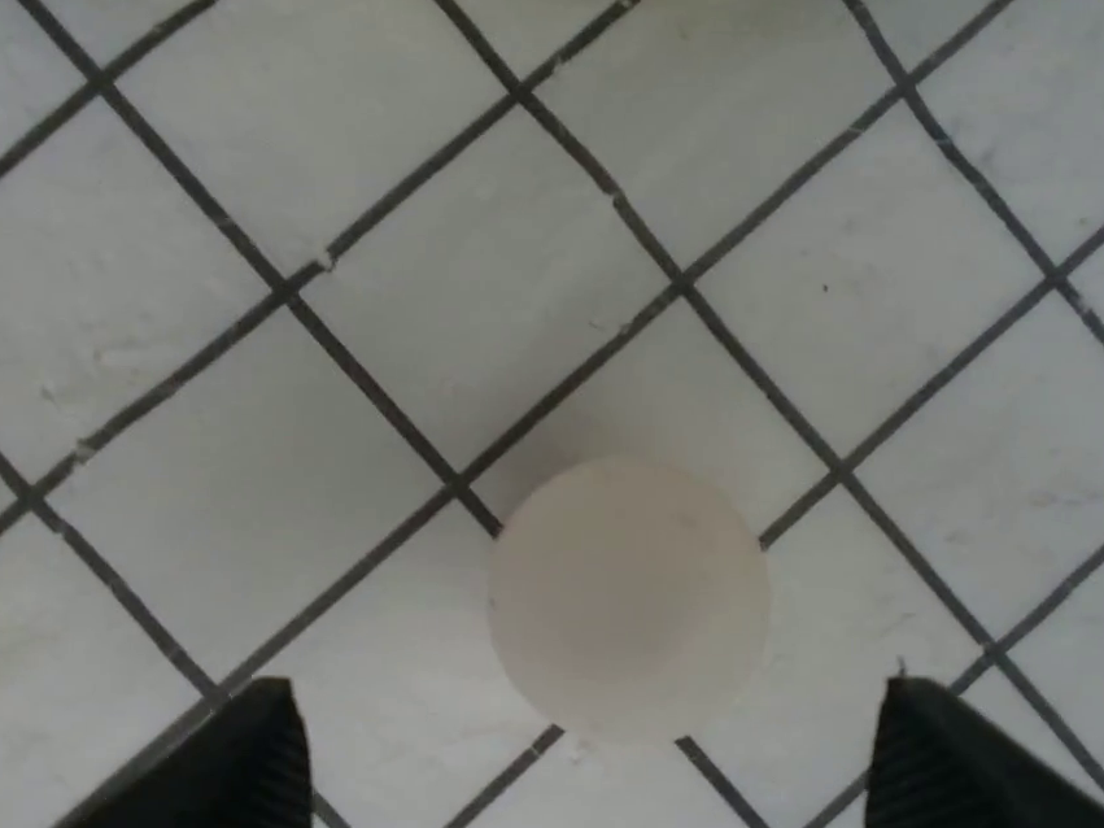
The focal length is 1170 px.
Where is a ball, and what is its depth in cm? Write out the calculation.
Location: (629, 601)
Edges: (486, 583), (768, 619)
Size in pixels = √((768 - 486)² + (619 - 583)²) = 284 px
Actual size ≈ 3.9 cm
Depth = focal length × actual size / size in pixels = 1170 × 3.9 / 284 = 16.1 cm
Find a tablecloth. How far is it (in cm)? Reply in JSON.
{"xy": [899, 184], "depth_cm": 18.9}
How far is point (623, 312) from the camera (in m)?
0.184
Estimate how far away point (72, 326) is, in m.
0.175
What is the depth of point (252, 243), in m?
0.177
